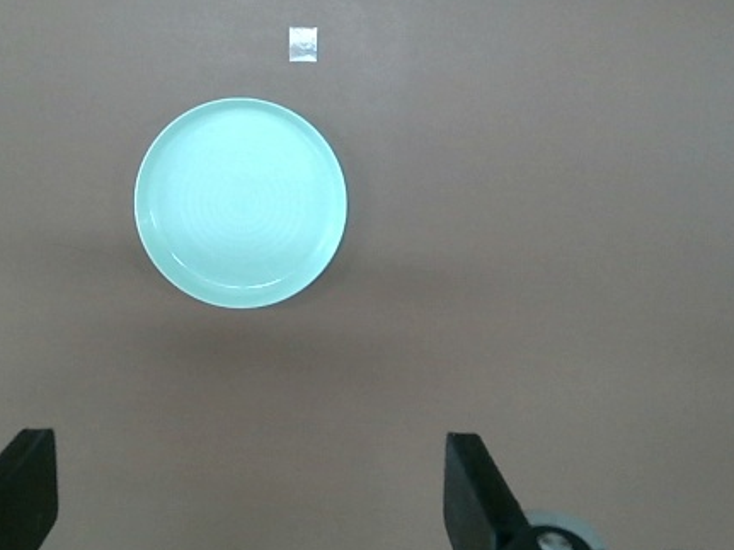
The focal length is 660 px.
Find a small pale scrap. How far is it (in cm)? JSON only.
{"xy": [302, 36], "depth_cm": 57.3}
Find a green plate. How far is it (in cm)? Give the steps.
Location: (242, 186)
Endpoints: (135, 203), (346, 203)
Size in the image = 346 - 135 = 211 px
Real size ≈ 18.4 cm
Distance from the camera = focal length * real size / size in the image = 660 * 18.4 / 211 = 57.6 cm
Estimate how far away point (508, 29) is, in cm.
57.4
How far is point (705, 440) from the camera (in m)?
0.621
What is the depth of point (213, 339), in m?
0.605
